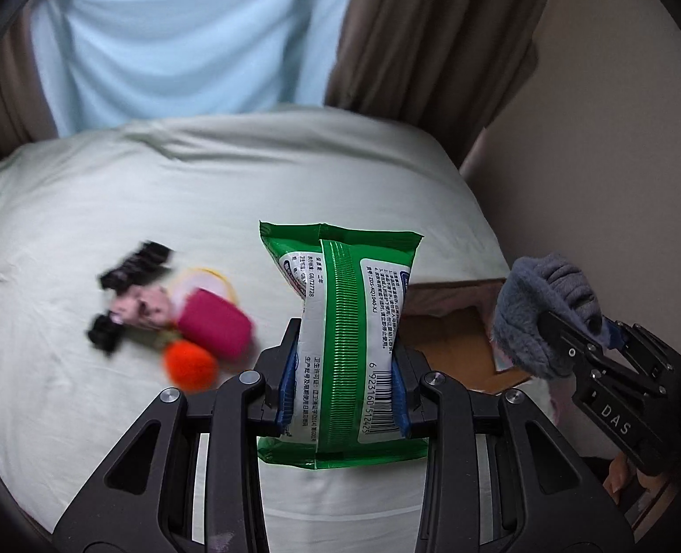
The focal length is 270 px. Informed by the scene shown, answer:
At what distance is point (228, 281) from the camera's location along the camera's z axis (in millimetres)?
396

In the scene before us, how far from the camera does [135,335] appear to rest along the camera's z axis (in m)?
0.31

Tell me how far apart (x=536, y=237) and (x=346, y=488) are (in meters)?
0.73

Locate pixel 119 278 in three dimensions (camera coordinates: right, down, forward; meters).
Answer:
(-0.336, 0.009, 0.311)

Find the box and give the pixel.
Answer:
(449, 337)

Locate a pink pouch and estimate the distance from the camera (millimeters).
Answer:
(215,324), 314 millimeters

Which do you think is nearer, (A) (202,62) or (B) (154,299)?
(B) (154,299)

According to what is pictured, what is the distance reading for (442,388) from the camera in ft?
0.24

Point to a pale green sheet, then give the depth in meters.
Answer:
(167, 201), 0.436 meters

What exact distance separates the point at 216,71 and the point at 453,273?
3.083ft

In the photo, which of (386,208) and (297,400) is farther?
(386,208)

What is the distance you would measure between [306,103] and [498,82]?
0.68 metres

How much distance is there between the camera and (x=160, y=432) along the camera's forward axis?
5.1 cm

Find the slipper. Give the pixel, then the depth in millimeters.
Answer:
(541, 315), 132 millimeters

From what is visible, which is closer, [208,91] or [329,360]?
[329,360]

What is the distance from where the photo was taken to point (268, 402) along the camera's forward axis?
0.238 ft

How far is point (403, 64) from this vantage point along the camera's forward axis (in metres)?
0.57

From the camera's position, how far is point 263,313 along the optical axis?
1.264ft

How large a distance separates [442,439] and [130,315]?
39.1 centimetres

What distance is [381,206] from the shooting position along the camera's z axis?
1.766ft

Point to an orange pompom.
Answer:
[191,366]

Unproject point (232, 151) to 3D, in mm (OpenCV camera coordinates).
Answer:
(-240, -273, 521)
